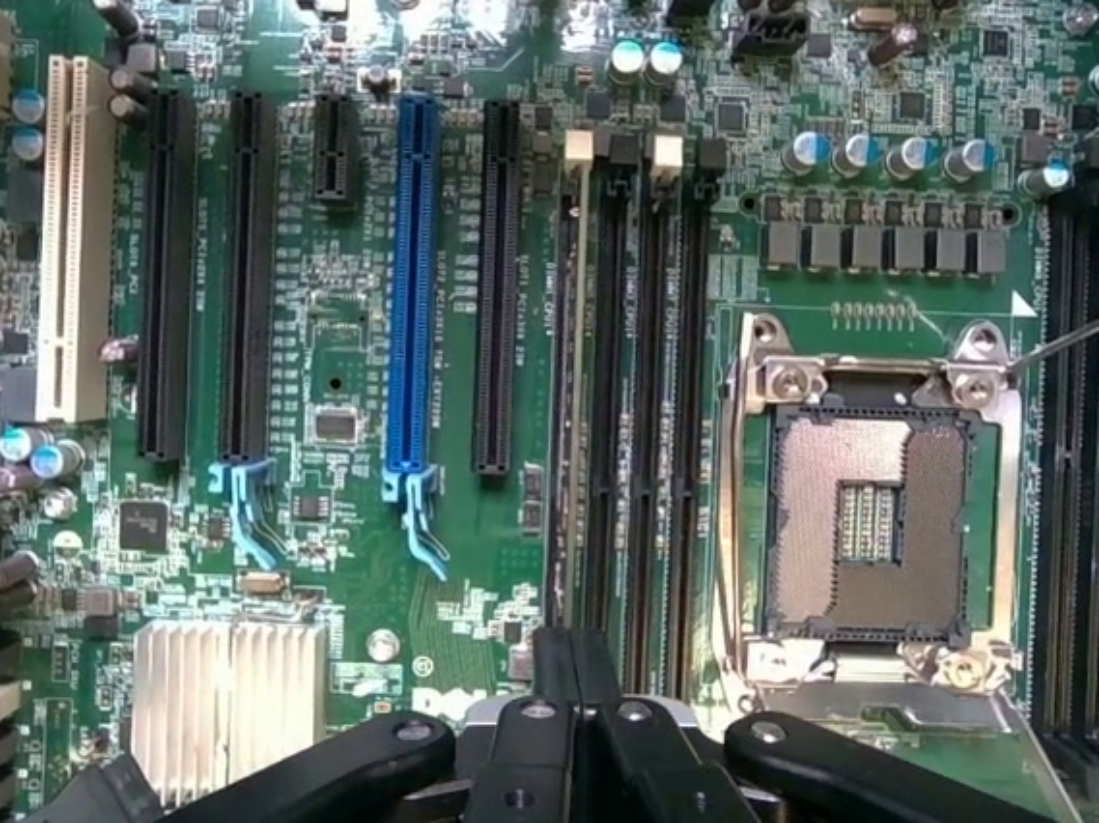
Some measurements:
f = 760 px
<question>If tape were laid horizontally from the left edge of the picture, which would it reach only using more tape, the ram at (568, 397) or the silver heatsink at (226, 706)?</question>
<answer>the ram</answer>
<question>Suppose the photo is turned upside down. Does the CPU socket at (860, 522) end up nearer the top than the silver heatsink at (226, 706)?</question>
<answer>no</answer>
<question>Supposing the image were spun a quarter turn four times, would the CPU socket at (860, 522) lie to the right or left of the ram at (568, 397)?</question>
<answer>right</answer>
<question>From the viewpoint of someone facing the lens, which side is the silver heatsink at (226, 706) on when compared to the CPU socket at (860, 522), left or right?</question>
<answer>right</answer>
